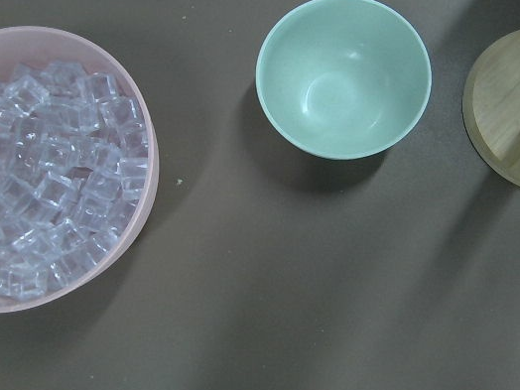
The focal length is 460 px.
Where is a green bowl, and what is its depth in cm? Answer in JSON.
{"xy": [344, 70], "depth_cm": 40.4}
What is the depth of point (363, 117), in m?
0.394
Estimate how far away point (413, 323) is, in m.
0.369
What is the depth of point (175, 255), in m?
0.388
